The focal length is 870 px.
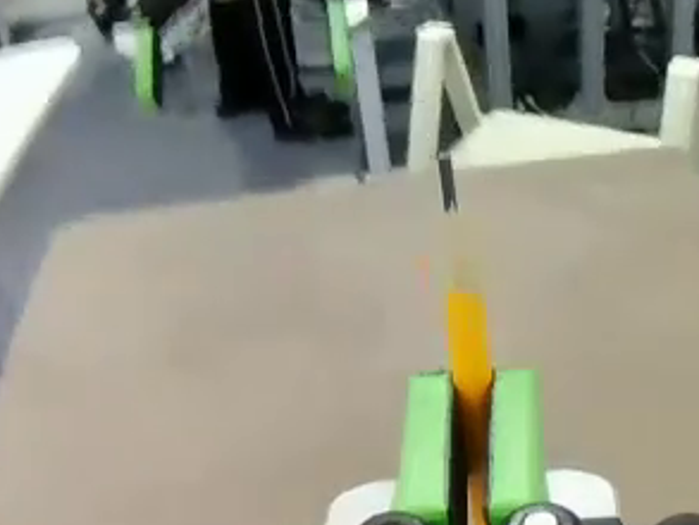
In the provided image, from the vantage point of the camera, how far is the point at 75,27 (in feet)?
12.38

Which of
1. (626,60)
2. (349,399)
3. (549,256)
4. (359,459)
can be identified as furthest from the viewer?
(626,60)

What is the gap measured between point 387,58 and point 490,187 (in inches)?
91.66

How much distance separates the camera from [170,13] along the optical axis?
0.42m

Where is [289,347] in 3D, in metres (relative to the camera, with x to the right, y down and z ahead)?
(-0.044, 0.061, 0.625)

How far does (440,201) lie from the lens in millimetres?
755

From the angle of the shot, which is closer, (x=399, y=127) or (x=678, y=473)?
(x=678, y=473)

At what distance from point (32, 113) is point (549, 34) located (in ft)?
6.63

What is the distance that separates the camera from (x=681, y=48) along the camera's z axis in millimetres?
2370

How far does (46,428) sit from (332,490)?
0.719 feet

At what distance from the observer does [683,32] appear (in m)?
2.35

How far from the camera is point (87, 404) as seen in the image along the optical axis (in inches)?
23.80

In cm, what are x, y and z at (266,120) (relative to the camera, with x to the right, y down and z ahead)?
(-30.9, -51.0, 311.1)

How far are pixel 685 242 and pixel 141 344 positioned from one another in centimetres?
43.5

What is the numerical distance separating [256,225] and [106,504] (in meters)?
0.31

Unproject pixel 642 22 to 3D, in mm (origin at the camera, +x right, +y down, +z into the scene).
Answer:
(934, -769, 2591)

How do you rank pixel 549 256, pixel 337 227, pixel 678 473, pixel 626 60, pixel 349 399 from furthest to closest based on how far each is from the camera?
pixel 626 60, pixel 337 227, pixel 549 256, pixel 349 399, pixel 678 473

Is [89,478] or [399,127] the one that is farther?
[399,127]

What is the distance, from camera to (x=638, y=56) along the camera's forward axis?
2623mm

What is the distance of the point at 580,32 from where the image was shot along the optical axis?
2477mm

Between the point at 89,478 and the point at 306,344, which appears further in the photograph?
the point at 306,344

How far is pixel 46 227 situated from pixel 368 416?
239.5cm

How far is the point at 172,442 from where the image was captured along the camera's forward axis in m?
0.56
